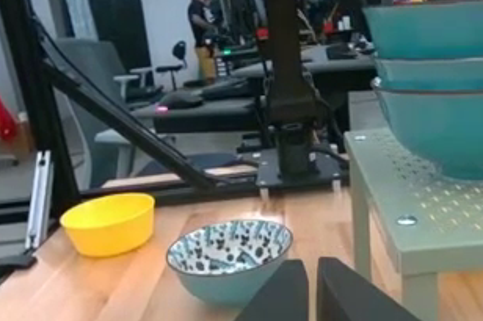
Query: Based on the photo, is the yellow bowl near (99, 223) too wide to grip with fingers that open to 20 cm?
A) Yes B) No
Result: B
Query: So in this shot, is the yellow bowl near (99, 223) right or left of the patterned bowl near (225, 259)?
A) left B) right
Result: A
